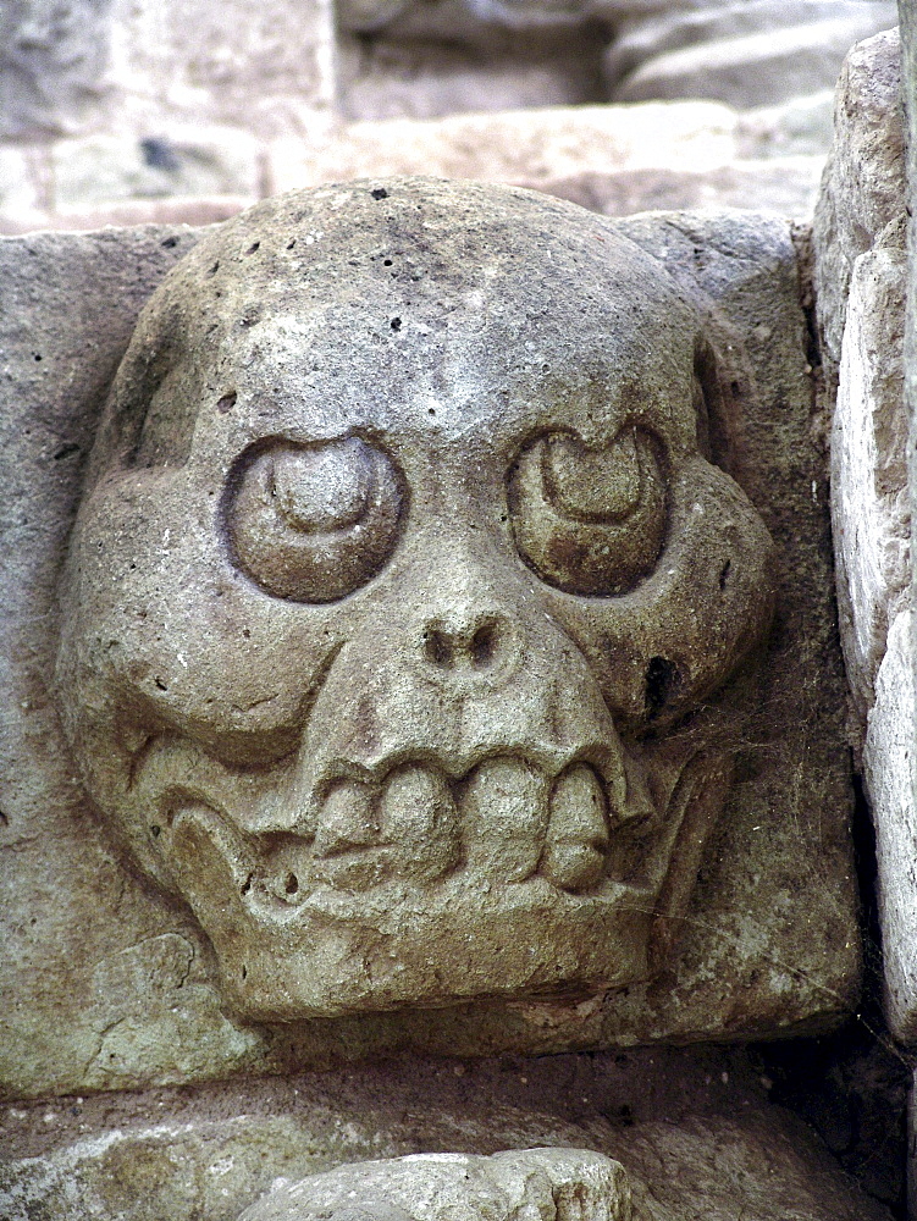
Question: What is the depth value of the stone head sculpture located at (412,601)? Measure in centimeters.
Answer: 125.3 cm

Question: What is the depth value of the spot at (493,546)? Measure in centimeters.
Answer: 127.6 cm

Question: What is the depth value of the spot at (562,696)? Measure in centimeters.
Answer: 123.9 cm

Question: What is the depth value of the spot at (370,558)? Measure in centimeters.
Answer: 128.0 cm

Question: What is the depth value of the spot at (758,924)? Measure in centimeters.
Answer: 137.6 cm

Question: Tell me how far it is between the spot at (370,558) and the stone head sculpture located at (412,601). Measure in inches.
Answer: 1.8 in

